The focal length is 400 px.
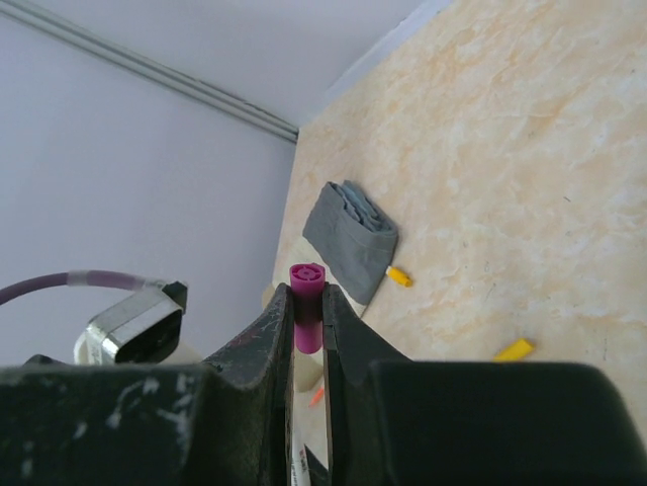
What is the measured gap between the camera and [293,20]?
26.11 inches

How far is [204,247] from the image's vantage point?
818mm

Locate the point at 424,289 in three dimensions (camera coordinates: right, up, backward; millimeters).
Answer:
(113, -48, -444)

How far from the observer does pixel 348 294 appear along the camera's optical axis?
0.528 m

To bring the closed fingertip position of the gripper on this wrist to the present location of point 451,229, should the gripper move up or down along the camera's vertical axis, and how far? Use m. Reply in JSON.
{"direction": "up", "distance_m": 0.039}

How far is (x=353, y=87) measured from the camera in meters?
0.737

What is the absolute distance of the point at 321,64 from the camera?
752mm

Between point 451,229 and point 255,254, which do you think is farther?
point 255,254

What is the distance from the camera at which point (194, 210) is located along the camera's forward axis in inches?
32.28

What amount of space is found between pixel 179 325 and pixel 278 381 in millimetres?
159

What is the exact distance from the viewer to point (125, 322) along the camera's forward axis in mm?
194

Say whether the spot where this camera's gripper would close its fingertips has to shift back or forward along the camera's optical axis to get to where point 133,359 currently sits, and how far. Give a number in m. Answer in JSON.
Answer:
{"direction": "forward", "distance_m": 0.052}

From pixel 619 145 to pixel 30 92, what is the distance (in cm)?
87.2

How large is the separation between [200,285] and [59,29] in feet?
1.763

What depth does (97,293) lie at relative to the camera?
27.87 inches

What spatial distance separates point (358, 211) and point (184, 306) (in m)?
0.366

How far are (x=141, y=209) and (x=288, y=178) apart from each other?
0.341m

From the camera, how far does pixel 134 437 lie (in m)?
0.031

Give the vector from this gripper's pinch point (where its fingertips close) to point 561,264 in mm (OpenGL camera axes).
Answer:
(198, 5, -172)

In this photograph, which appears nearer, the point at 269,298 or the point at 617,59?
the point at 617,59

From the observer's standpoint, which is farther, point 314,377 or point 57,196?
point 57,196

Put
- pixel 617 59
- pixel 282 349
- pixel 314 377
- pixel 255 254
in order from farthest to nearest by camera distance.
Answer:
pixel 255 254 → pixel 314 377 → pixel 617 59 → pixel 282 349

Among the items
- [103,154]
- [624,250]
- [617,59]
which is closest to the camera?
[624,250]

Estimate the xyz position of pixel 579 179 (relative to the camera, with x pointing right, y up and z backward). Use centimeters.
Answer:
(21.4, 5.5, -32.7)

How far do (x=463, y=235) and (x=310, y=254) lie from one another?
26.5 centimetres

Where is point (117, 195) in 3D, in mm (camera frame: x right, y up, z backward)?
(-390, 95, -747)

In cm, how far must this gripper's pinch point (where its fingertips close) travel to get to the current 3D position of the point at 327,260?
43.5
